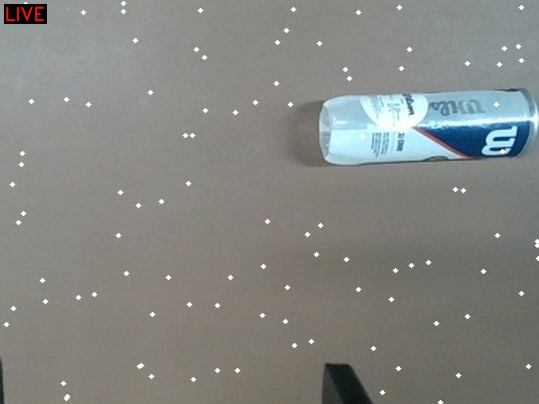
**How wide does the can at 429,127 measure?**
71 mm

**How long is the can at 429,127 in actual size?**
225 mm

